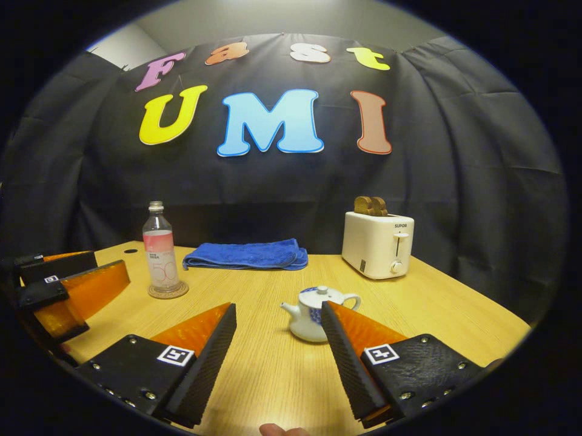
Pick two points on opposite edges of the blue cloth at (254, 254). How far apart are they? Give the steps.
True span ≈ 34.8 cm
Edges: (188, 254), (307, 254)
Span in the image = 307 − 188 = 119 px
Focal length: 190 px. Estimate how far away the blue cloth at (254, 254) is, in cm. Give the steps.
Distance = focal length × true span ÷ span in the image = 190 × 34.8 ÷ 119 = 55.6 cm
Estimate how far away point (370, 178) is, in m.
0.60
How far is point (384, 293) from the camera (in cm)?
33.0
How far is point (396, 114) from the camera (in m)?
0.55
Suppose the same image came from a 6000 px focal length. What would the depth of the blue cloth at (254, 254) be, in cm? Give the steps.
Distance = focal length × true span ÷ span in the image = 6000 × 34.8 ÷ 119 = 1754.6 cm
